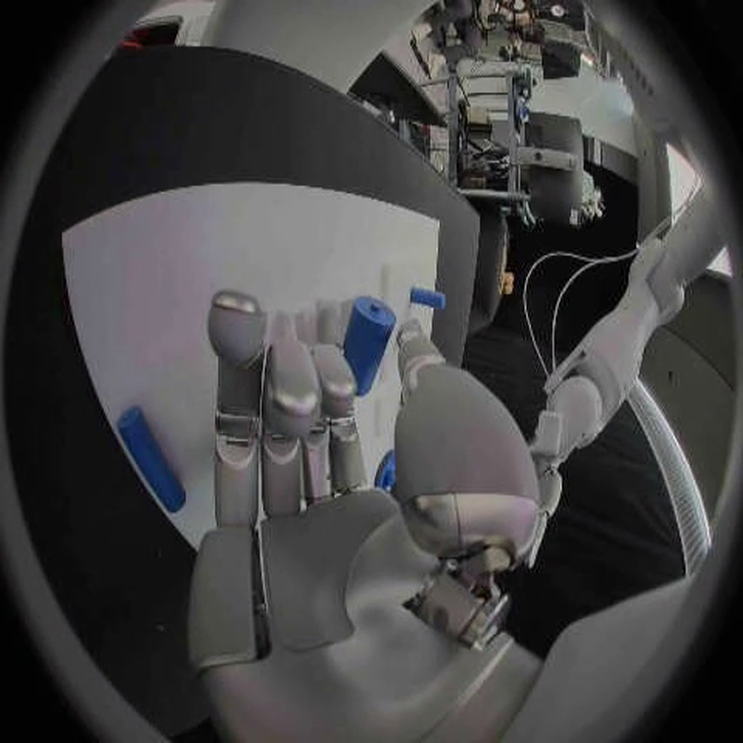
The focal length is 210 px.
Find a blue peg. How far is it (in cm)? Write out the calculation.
Position in the image: (366, 342)
Edge pixels: (344, 341), (385, 352)
Span in the image = sqrt((385 - 344)**2 + (352 - 341)**2) = 42 px
Actual span ~ 3.2 cm
Depth = focal length * actual span / span in the image = 210 * 3.2 / 42 = 16.0 cm
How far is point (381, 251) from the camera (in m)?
0.194
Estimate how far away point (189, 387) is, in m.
0.090
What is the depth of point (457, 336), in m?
0.572
